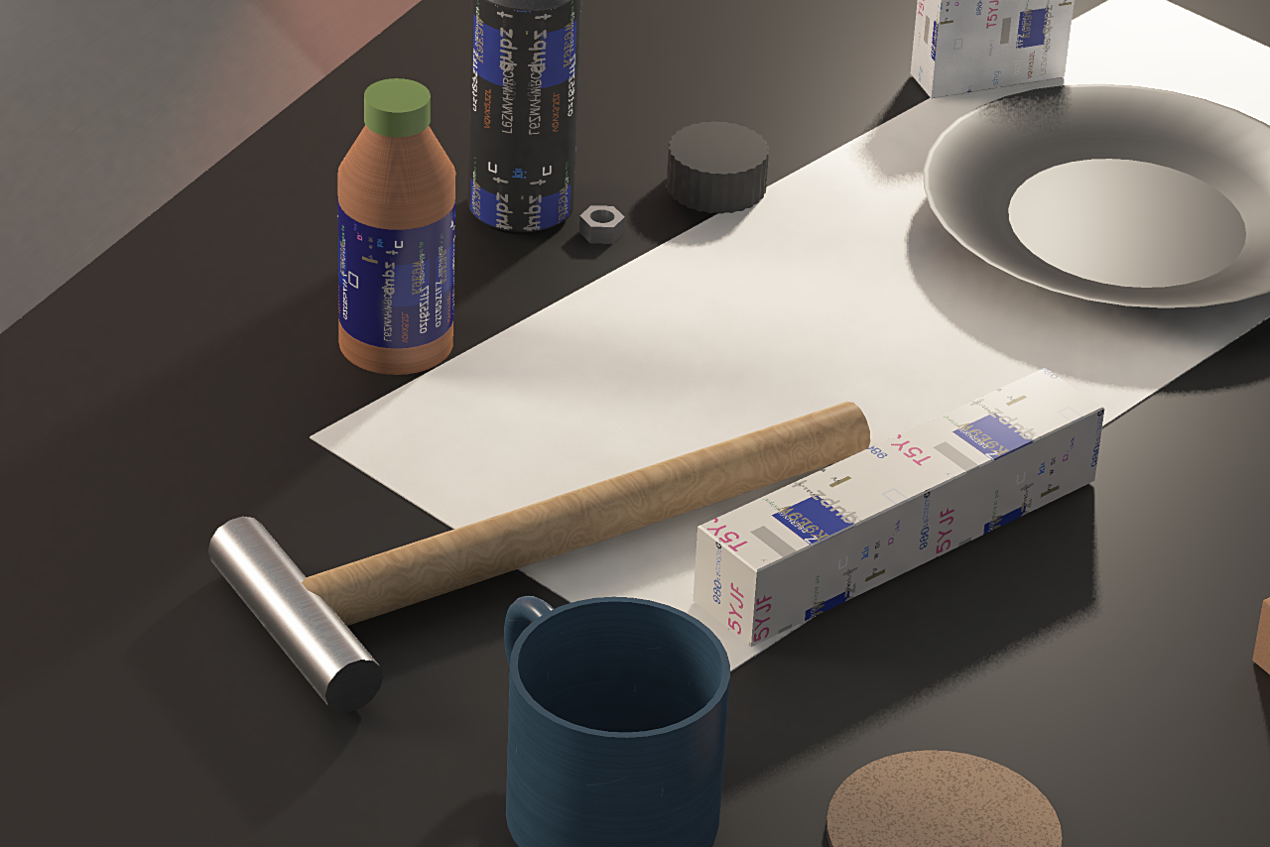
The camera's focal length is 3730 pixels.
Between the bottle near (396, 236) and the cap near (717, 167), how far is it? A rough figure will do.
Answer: 0.2m
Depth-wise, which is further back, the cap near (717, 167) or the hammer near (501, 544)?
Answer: the cap
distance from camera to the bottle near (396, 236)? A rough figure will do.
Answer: 1.7m
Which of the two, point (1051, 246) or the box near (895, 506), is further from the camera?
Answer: point (1051, 246)
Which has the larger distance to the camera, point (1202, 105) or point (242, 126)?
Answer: point (242, 126)
